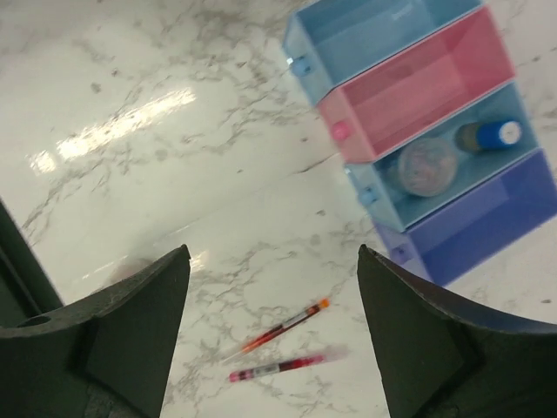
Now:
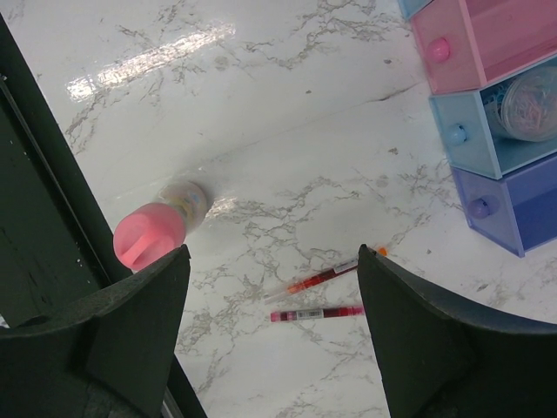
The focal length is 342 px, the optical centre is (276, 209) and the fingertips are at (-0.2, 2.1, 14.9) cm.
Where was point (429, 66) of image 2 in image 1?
[337, 142]
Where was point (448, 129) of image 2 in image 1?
[361, 191]
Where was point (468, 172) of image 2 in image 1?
[384, 226]
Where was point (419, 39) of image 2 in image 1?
[326, 121]
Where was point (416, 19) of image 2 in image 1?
[321, 105]
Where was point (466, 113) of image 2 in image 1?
[370, 178]
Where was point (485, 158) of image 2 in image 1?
[391, 215]
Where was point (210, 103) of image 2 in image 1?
[154, 189]
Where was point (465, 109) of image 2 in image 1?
[367, 176]
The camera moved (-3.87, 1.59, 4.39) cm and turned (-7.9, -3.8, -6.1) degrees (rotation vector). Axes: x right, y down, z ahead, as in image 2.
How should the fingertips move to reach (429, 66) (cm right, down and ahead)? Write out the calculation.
Match in image 1: (337, 142)
Lens distortion: small
Without the rotation = (337, 142) rotated by (7.9, 3.8, 6.1) degrees = (373, 99)
Disparity in x = 373 - 429 = -56 px
Pixels from centre = 373 - 276 = 97 px
Depth = (focal length × move right - pixels from centre × move ahead) / disparity = (342 × (-3.87) - 97 × 4.39) / (-56) = (-1323.54 - 425.83) / (-56) = -1749.37 / (-56) = 31.2 cm
Right of the camera ≈ 14.1 cm
Down from the camera ≈ -13.2 cm
From the fingertips = (right, down, depth) - fingertips = (14.1, -13.2, 31.2) - (-0.2, 2.1, 14.9) = (14.3, -15.3, 16.3) cm
Would the fingertips close on that exact spot? no
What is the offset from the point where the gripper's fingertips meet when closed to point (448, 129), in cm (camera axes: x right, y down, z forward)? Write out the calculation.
Match in image 1: (361, 191)
Lens distortion: small
Without the rotation = (361, 191) rotated by (7.9, 3.8, 6.1) degrees = (391, 153)
Disparity in x = 391 - 448 = -57 px
Pixels from centre = 391 - 276 = 115 px
Depth = (focal length × move right - pixels from centre × move ahead) / disparity = (342 × (-3.87) - 115 × 4.39) / (-57) = (-1323.54 - 504.85) / (-57) = -1828.39 / (-57) = 32.1 cm
Right of the camera ≈ 16.3 cm
Down from the camera ≈ -7.6 cm
From the fingertips = (right, down, depth) - fingertips = (16.3, -7.6, 32.1) - (-0.2, 2.1, 14.9) = (16.5, -9.7, 17.2) cm
Would the fingertips close on that exact spot? no
